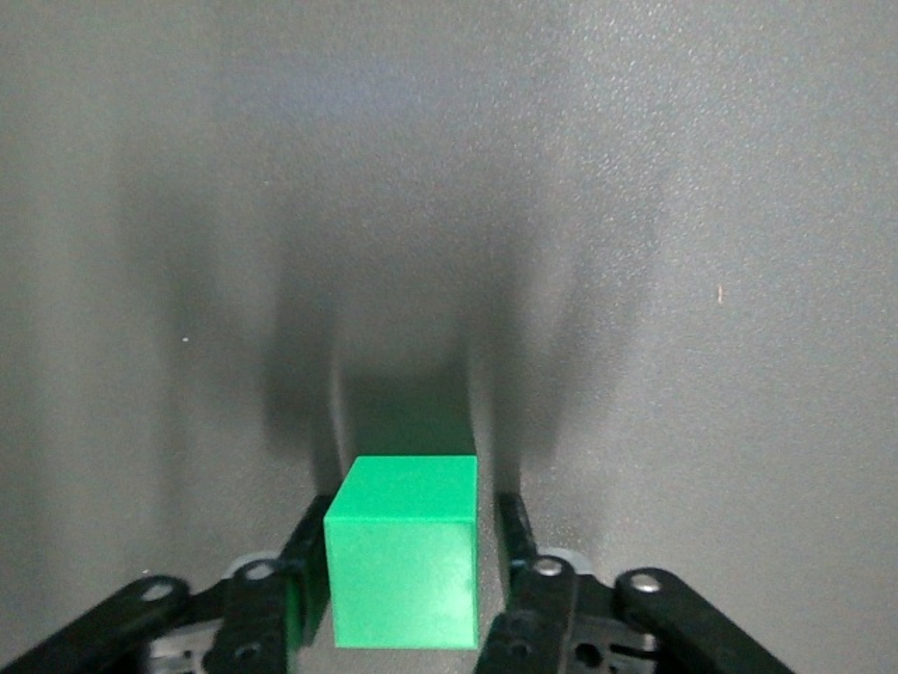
**Question:** Self-check: in my camera frame, up or down to aim at the green cube?
[A] up [B] down
**Answer:** [A] up

